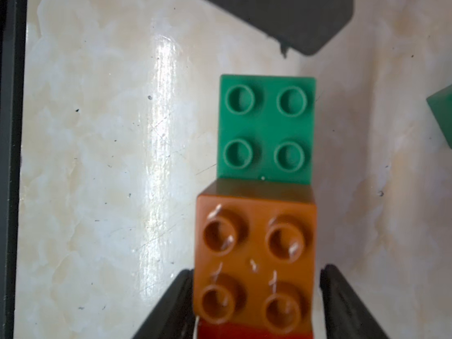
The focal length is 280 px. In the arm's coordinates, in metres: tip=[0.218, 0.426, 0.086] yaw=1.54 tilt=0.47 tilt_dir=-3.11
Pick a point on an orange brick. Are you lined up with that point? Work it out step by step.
Orange brick: at (255, 231)
Where the gripper would land: (261, 287)
Error right in the picture ≈ -0.002 m
Error up in the picture ≈ 0.024 m
Picture right, in the arm's axes = (cos(yaw), sin(yaw)) = (cos(1.54), sin(1.54)) = (0.031, 1.000)
Picture up, in the arm's axes = (-sin(yaw), cos(yaw)) = (-1.000, 0.031)
Move = error right × picture right + error up × picture up = -0.002 × (0.031, 1.000) + 0.024 × (-1.000, 0.031) = (-0.024, -0.001) m
Goal = tip + move = (0.218, 0.426) + (-0.024, -0.001) = (0.194, 0.425) m
Distance to move = √((-0.024)² + (-0.001)²) = 0.024 m
Lined up (within 0.02 m)? 0.024 ≥ 0.02, so no
